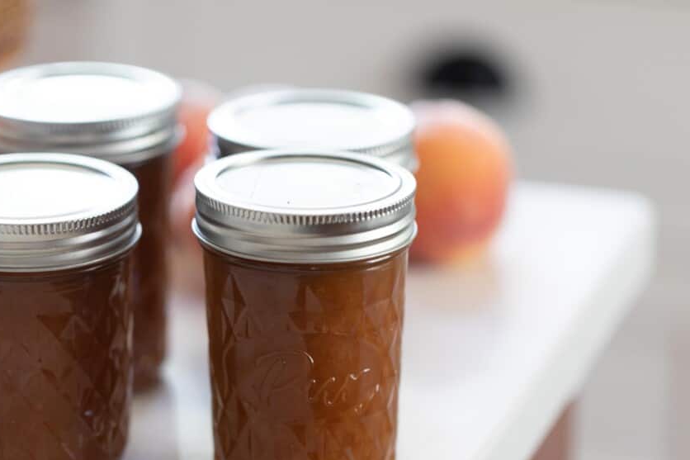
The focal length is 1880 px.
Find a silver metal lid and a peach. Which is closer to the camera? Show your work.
Silver metal lid: at (304, 206), depth ≈ 60.0 cm
Peach: at (458, 181), depth ≈ 81.9 cm
Compare the depths: 60.0 < 81.9
Closer: silver metal lid
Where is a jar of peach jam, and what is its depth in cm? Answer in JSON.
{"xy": [304, 324], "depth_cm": 60.2}
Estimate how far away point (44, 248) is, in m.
0.607
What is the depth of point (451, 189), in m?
0.819
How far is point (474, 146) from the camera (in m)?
0.825
